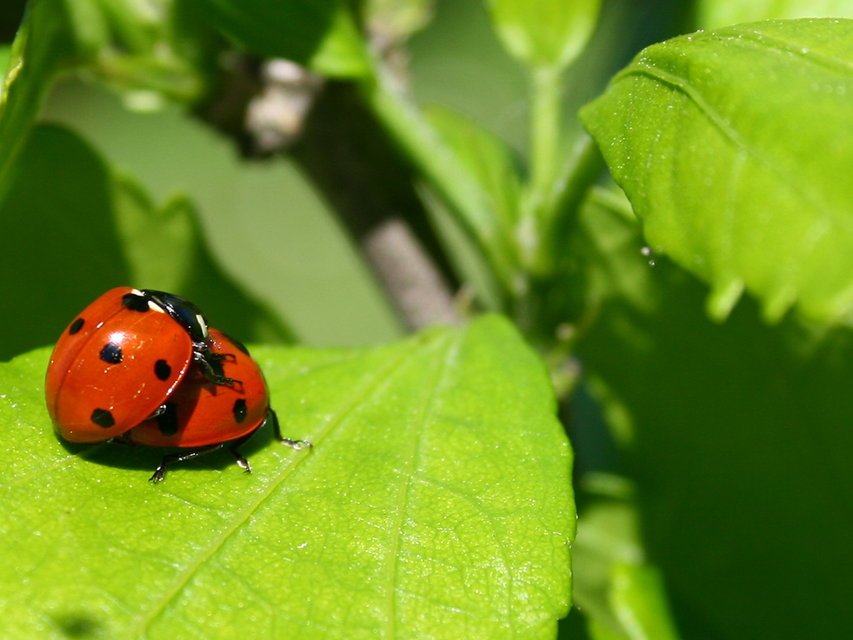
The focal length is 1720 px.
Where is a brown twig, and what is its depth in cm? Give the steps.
Pixel: (352, 186)
Opposite edges: (229, 54), (461, 322)
Size in the image = √((461 - 229)² + (322 - 54)²) = 354 px
Physical size ≈ 1.6 cm
Distance = focal length · physical size / size in the image = 1720 · 1.6 / 354 = 7.8 cm
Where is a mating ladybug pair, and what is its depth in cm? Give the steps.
Pixel: (156, 379)
Opposite edges: (52, 350), (308, 443)
Size in the image = √((308 - 52)² + (443 - 350)²) = 272 px
Physical size ≈ 1.0 cm
Distance = focal length · physical size / size in the image = 1720 · 1.0 / 272 = 6.3 cm
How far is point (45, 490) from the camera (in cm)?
5.5
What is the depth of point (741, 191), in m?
0.051
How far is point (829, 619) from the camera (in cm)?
6.9
